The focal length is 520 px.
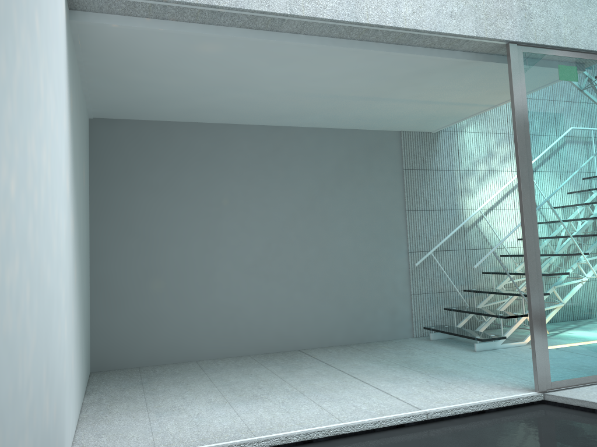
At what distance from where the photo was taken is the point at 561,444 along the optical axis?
2.30 metres

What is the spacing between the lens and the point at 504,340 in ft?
13.8

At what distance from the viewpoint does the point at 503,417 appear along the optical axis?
2702mm

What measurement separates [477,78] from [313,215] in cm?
184

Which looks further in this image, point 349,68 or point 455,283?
point 455,283

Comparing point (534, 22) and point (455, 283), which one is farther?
point (455, 283)

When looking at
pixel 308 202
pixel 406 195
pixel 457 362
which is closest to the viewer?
pixel 457 362

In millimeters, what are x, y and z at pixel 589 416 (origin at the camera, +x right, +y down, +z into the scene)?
(1493, 1085, 2654)

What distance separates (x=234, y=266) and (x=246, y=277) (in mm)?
140

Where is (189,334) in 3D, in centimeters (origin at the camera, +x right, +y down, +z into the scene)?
(-89, 106, 424)

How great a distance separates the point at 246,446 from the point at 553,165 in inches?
92.7

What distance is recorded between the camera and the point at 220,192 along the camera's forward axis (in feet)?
14.6

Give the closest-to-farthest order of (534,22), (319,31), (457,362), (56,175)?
1. (56,175)
2. (319,31)
3. (534,22)
4. (457,362)

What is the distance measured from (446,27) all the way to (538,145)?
90cm

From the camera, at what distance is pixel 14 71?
3.73 ft

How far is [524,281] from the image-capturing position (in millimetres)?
5128

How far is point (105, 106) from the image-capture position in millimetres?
3884

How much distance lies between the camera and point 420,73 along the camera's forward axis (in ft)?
11.3

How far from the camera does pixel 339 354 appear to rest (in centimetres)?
424

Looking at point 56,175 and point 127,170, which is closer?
point 56,175

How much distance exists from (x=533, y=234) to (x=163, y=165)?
286 cm

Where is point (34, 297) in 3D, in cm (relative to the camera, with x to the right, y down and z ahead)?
(-70, 25, 138)

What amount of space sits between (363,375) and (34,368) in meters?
2.53
